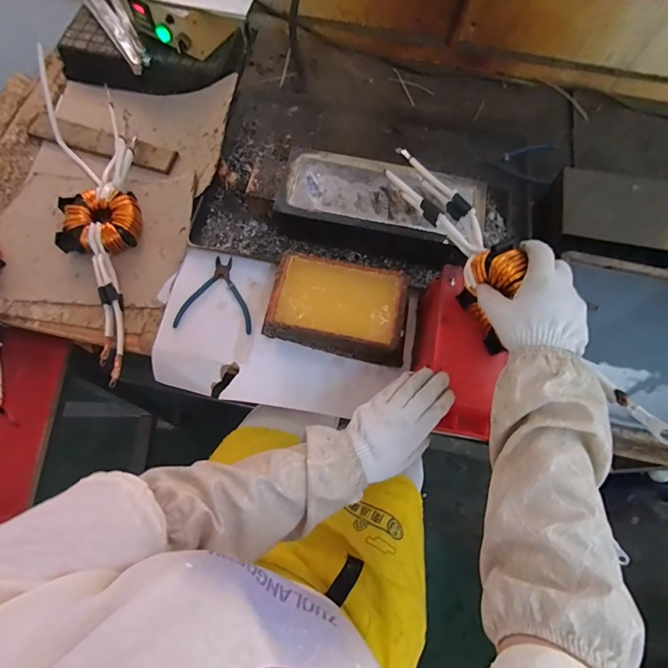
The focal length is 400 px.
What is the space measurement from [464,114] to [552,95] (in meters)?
0.223

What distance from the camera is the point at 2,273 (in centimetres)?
71.2

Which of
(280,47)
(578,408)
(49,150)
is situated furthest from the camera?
(280,47)

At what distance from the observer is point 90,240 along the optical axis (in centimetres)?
68.0

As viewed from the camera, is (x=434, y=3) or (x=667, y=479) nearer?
(x=434, y=3)

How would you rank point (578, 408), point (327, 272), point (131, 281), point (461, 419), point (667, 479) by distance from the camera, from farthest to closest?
point (667, 479), point (131, 281), point (327, 272), point (461, 419), point (578, 408)

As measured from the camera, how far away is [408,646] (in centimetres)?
52.2

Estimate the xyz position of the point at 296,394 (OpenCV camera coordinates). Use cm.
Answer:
(-5.9, 9.6, 63.3)

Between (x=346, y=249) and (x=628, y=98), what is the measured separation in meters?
0.781

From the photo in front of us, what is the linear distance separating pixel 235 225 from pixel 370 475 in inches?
19.89

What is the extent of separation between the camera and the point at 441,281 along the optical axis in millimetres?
588

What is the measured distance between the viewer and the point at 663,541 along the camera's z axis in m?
1.292

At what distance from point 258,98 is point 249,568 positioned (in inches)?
34.31

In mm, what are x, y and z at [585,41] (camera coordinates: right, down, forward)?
(534, -623, 854)

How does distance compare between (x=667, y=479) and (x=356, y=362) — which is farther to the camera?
(x=667, y=479)

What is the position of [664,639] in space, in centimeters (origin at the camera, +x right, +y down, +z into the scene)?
(102.1, 94.2, 123.9)

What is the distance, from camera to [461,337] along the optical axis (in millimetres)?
559

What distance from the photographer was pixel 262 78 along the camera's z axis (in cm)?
89.0

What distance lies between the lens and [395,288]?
2.051 ft

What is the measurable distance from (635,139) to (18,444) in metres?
1.347

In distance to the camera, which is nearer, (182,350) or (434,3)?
(182,350)

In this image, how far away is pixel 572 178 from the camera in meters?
0.729

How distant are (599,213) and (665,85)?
1.608 feet
